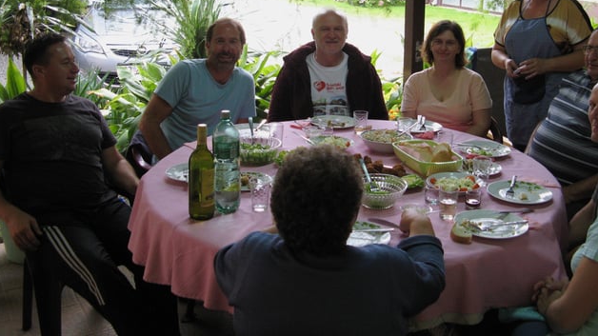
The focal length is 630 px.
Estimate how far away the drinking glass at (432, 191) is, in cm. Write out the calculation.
Edge pixels: (429, 181), (428, 204)
Physical span parallel to the image plane ≈ 7.6 cm
Span in pixels = √((429 − 428)² + (204 − 181)²) = 23 px
Depth = focal length × physical span / span in pixels = 630 × 7.6 / 23 = 208.2 cm
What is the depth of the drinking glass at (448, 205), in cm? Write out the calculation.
Edge pixels: (448, 190), (447, 221)
Physical span parallel to the image plane ≈ 9.8 cm
Span in pixels = √((448 − 447)² + (221 − 190)²) = 31 px
Depth = focal length × physical span / span in pixels = 630 × 9.8 / 31 = 199.2 cm
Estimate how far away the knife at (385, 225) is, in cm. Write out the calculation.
Edge pixels: (367, 220), (399, 227)
Physical span parallel to the image plane ≈ 9.8 cm
Span in pixels = √((399 − 367)² + (227 − 220)²) = 33 px
Depth = focal length × physical span / span in pixels = 630 × 9.8 / 33 = 187.1 cm
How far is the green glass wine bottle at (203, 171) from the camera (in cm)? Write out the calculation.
Edge pixels: (200, 123), (201, 220)
Physical span parallel to the image plane ≈ 29.9 cm
Span in pixels = √((201 − 200)² + (220 − 123)²) = 97 px
Depth = focal length × physical span / span in pixels = 630 × 29.9 / 97 = 194.2 cm
